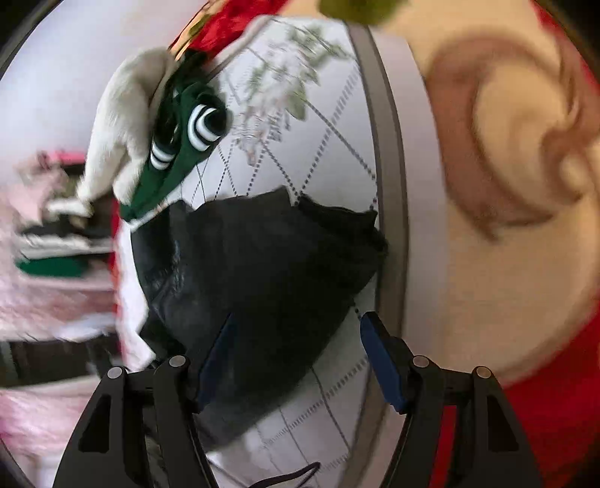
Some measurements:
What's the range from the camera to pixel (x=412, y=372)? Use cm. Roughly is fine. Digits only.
7
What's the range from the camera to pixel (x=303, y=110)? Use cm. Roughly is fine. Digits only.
19
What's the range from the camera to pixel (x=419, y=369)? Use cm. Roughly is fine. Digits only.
7
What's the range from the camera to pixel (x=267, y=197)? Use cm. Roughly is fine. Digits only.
22
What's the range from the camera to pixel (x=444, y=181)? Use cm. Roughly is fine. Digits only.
13
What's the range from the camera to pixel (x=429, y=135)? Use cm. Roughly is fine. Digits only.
13
